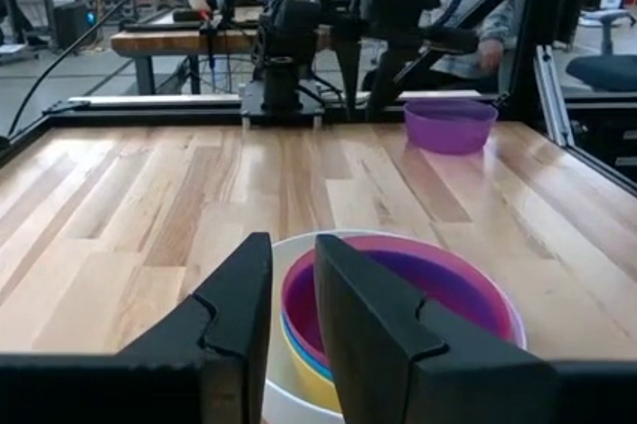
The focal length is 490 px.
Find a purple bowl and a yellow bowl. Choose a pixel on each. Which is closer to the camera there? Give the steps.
Purple bowl: at (435, 137), depth ≈ 65.9 cm
Yellow bowl: at (318, 387), depth ≈ 23.5 cm
Depths: 23.5 < 65.9
Answer: yellow bowl
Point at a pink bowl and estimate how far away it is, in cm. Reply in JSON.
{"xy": [442, 274], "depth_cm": 30.9}
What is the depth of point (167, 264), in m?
0.432
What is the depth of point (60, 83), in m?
3.701
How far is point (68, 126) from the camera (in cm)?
81.6
